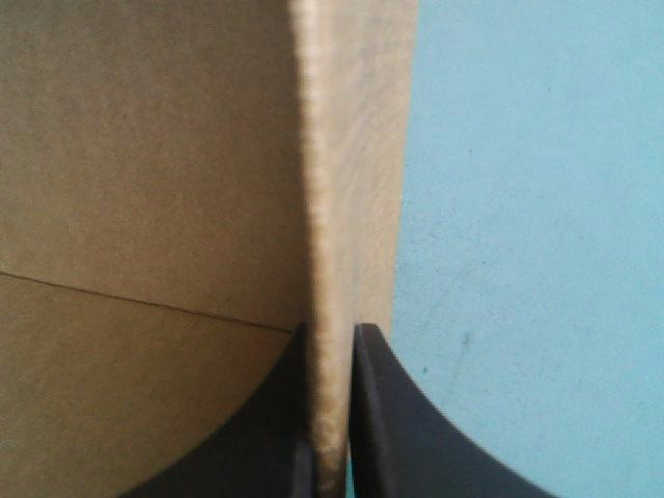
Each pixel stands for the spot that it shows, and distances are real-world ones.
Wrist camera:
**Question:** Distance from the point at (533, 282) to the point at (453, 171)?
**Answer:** ~10.3 cm.

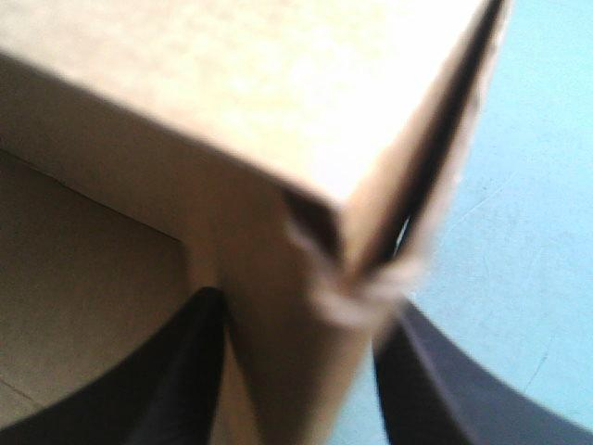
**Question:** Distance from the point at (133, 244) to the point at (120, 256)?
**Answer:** ~0.9 cm.

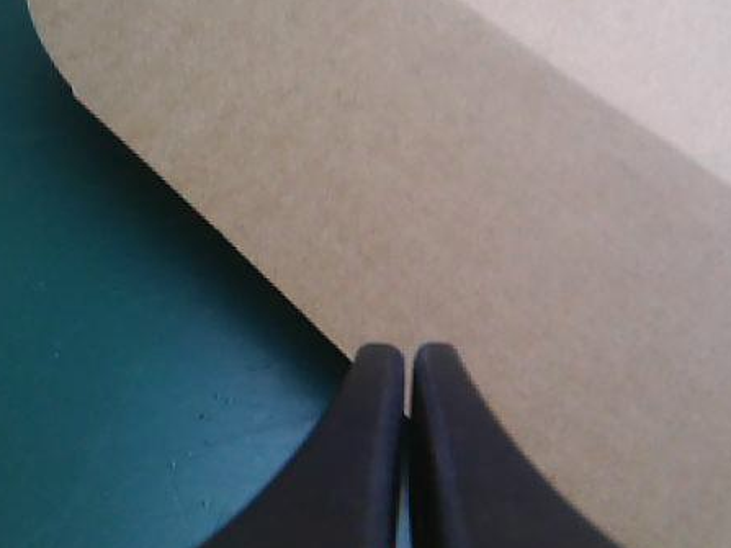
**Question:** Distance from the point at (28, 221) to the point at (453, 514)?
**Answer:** ~22.9 cm.

